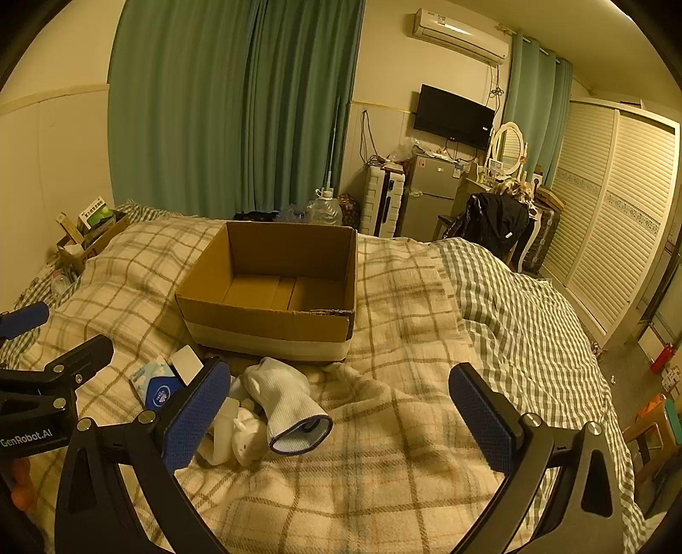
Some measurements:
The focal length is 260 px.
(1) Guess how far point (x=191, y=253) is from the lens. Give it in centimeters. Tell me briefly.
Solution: The estimated depth of point (x=191, y=253) from the camera is 43.3 centimeters.
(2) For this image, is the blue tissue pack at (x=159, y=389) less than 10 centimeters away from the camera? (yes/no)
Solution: no
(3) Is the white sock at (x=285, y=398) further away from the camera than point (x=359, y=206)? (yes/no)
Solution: no
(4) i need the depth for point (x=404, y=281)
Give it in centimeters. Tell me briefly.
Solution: Point (x=404, y=281) is at a depth of 42.4 centimeters.
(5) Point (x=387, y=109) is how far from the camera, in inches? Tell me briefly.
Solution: In this image, the depth of point (x=387, y=109) is roughly 72.8 inches.
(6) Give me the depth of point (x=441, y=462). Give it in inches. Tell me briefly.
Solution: Measured from the camera, point (x=441, y=462) is 6.2 inches away.
